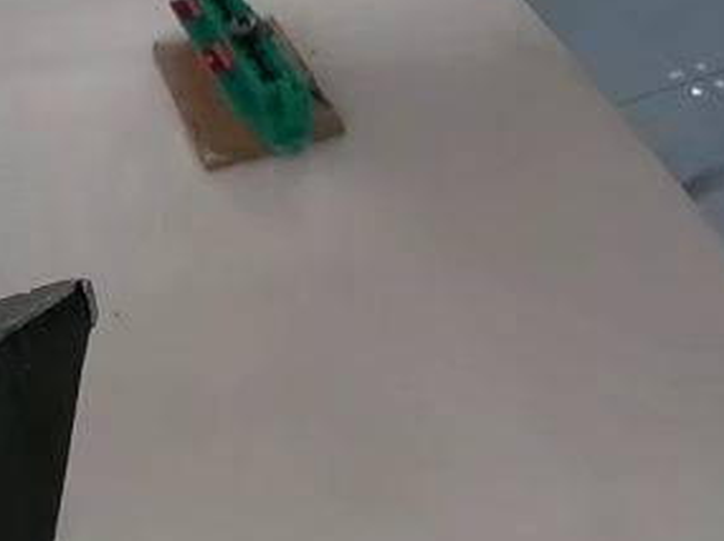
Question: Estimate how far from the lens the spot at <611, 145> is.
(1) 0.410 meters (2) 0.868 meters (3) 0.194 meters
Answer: (3)

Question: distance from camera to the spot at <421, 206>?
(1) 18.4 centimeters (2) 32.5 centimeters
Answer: (1)

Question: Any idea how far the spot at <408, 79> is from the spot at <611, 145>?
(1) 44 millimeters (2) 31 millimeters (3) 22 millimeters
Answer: (1)

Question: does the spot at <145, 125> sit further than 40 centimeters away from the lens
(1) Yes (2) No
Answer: (2)

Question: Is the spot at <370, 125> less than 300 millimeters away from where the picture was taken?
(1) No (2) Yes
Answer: (2)

